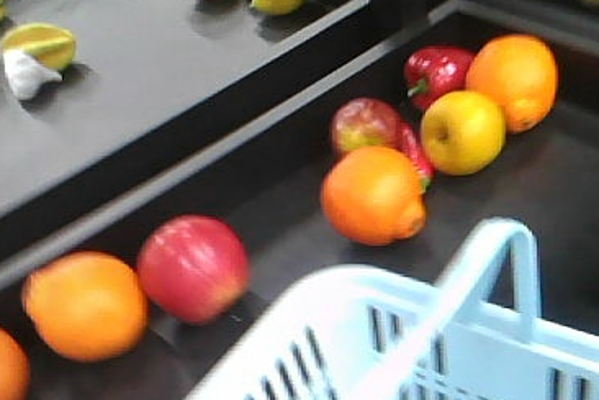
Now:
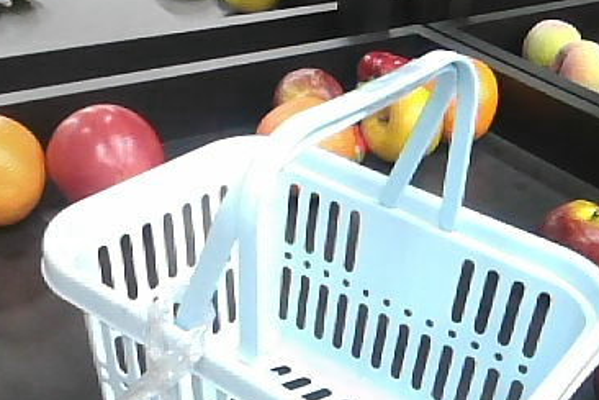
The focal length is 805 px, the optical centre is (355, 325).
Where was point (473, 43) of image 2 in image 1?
[519, 8]
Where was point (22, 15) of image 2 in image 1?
[74, 86]
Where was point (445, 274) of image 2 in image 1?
[534, 379]
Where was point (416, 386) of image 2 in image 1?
out of view
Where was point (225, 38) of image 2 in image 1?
[271, 78]
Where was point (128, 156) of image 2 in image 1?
[211, 264]
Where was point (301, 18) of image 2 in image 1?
[338, 26]
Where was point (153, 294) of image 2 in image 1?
out of view
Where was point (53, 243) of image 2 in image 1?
out of view
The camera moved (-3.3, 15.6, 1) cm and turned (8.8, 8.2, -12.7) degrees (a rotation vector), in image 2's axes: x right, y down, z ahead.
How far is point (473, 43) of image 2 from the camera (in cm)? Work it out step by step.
Match in image 1: (519, 8)
Lens distortion: small
With the camera's turn undone = (519, 8) rotated by (-8.8, -8.2, 12.7) degrees = (446, 176)
Shift in y = 176 - 43 = 133 px
Pixels from centre = 176 - 325 = -149 px
Depth = (focal length × move down - pixels from centre × move ahead) / shift = (805 × 15.6 - (-149) × 1) / 133 = (12558 - (-149)) / 133 = 12707 / 133 = 95.5 cm
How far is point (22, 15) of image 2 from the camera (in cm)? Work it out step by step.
Match in image 1: (74, 86)
Lens distortion: small
With the camera's turn undone = (74, 86) rotated by (-8.8, -8.2, 12.7) degrees = (1, 136)
Shift in y = 136 - 15 = 121 px
Pixels from centre = 136 - 325 = -189 px
Depth = (focal length × move down - pixels from centre × move ahead) / shift = (805 × 15.6 - (-189) × 1) / 121 = (12558 - (-189)) / 121 = 12747 / 121 = 105.3 cm
